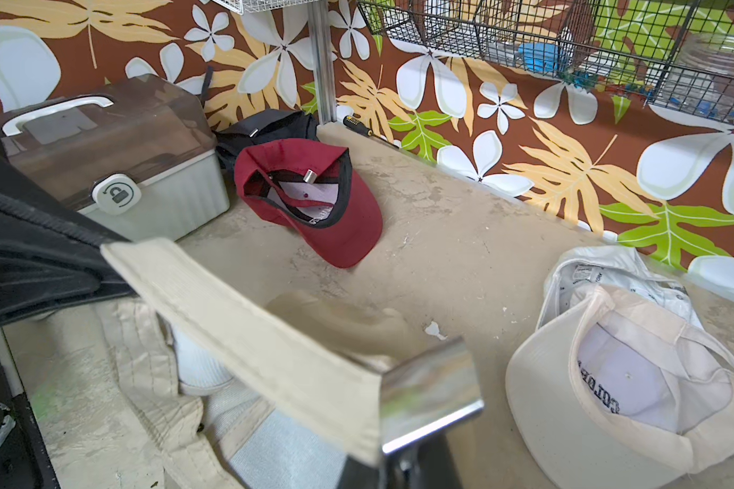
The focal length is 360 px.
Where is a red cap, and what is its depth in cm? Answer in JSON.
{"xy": [300, 186], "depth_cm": 64.5}
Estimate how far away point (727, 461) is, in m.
0.382
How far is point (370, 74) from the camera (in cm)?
87.6
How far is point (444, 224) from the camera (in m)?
0.659
